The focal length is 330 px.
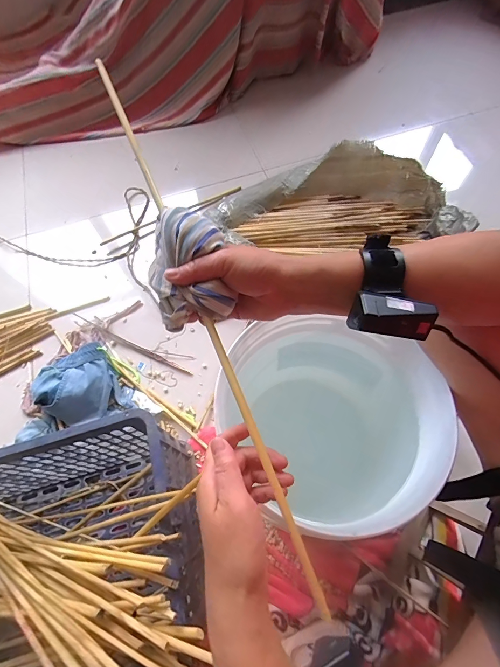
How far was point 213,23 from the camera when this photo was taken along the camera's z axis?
3.591ft

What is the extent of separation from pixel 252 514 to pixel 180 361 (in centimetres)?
63.8

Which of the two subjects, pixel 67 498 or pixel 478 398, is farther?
pixel 67 498

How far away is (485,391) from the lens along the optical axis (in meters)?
0.375

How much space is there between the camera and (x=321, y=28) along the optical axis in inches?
47.50

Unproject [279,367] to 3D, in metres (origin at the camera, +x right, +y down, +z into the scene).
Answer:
(0.059, 0.066, 0.652)

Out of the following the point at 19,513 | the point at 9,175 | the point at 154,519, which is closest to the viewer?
the point at 154,519

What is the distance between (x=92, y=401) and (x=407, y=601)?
739 millimetres

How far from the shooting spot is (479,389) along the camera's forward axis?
0.379 metres

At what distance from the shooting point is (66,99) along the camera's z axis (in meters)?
1.145

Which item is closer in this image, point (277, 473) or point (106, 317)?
point (277, 473)

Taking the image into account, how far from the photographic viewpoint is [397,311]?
0.271 m

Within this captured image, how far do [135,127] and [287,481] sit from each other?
1434 mm

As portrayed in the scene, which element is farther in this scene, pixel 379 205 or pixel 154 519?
pixel 379 205

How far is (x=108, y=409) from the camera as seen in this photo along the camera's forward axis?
0.796 meters

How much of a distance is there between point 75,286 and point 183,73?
871 millimetres

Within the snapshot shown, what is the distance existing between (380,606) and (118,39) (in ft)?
5.549

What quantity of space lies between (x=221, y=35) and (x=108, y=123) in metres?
0.493

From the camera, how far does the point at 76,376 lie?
2.535 feet

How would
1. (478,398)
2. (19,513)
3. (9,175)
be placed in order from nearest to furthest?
(478,398), (19,513), (9,175)

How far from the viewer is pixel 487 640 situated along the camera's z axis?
348 mm

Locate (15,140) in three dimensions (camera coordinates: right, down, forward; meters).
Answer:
(-0.870, -0.716, 1.237)

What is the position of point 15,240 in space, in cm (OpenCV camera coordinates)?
(-73.7, -29.3, 104.8)
